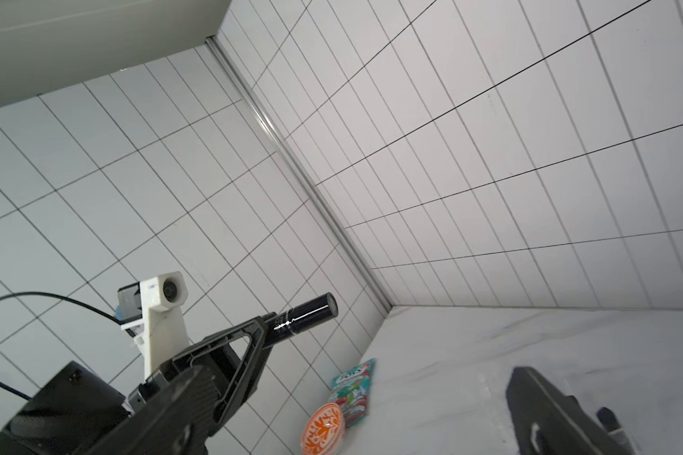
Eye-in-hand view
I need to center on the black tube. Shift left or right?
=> left
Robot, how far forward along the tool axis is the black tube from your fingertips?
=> 13.8 centimeters
